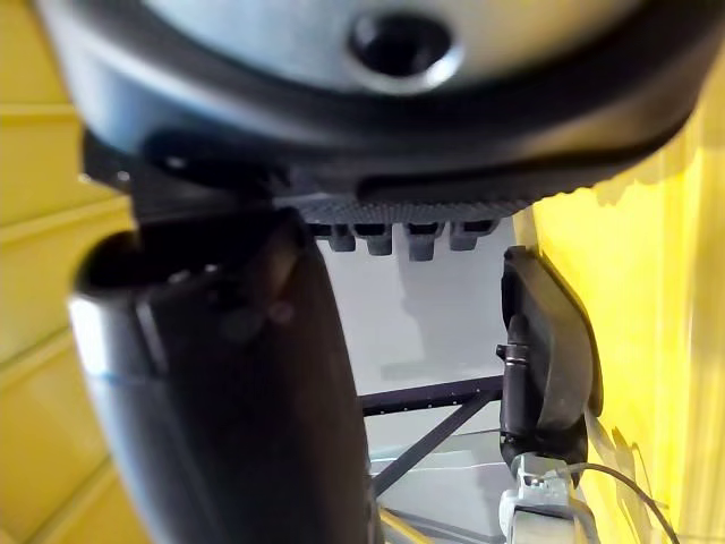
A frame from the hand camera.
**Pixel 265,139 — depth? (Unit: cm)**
5

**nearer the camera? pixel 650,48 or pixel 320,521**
pixel 650,48

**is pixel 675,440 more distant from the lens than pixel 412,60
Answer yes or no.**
yes

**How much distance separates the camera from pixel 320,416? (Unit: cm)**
6

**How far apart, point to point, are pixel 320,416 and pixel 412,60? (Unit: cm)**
6

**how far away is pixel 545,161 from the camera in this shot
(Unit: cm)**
5

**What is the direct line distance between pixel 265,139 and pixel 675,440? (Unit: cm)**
27

